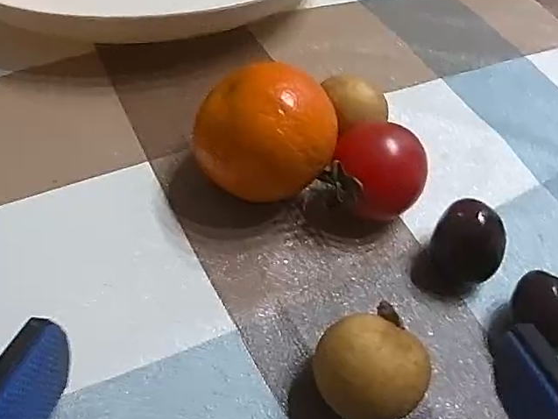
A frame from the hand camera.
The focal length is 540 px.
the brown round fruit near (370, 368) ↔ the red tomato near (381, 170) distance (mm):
60
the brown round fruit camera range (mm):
114
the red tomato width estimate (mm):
30
